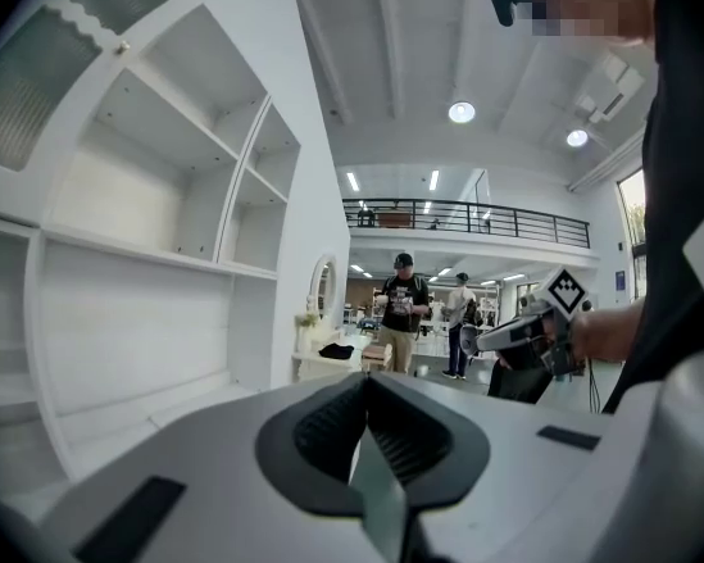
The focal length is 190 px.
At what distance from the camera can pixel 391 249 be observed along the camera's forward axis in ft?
14.266

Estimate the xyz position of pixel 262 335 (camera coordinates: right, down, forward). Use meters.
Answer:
(-0.359, 0.214, 0.724)

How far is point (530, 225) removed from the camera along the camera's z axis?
378.3cm

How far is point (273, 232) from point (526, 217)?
6006 mm

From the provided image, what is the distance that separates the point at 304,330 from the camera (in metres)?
1.395

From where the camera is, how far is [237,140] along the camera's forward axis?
479 millimetres

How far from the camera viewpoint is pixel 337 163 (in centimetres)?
471.6

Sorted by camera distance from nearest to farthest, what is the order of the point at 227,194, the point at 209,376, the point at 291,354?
the point at 227,194, the point at 209,376, the point at 291,354

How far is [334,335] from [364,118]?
5.486 meters

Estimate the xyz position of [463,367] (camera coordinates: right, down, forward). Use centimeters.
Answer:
(188.9, 147.9, 283.7)

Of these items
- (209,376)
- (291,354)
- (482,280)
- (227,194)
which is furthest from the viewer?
(482,280)

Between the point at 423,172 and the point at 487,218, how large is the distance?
2264 mm

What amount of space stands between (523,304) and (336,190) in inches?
79.53

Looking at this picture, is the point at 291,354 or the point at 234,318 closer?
the point at 234,318

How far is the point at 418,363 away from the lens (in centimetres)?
363.7

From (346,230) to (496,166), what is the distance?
479.4 centimetres

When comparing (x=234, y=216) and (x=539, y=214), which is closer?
(x=234, y=216)

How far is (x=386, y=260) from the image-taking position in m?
5.288

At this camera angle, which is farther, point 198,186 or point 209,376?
point 209,376

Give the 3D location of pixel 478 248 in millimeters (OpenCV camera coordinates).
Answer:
(2965, -790, 3967)

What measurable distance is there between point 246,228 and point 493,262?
227.38 inches

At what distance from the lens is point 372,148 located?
14.627ft

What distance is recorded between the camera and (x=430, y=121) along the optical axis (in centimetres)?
395.0
